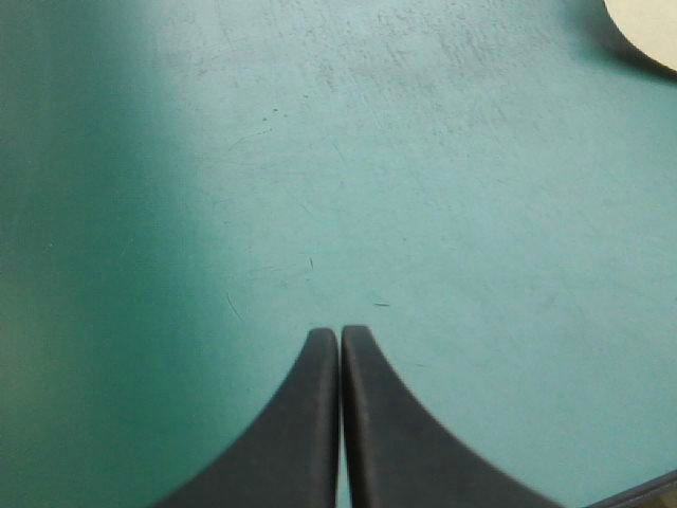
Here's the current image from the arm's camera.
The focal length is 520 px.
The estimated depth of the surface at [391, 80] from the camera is 44.3 cm.
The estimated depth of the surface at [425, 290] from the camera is 31.5 cm.
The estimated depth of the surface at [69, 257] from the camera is 32.1 cm.
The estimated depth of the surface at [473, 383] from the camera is 28.0 cm.
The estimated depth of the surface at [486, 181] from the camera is 37.4 cm.
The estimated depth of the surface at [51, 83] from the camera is 42.3 cm.
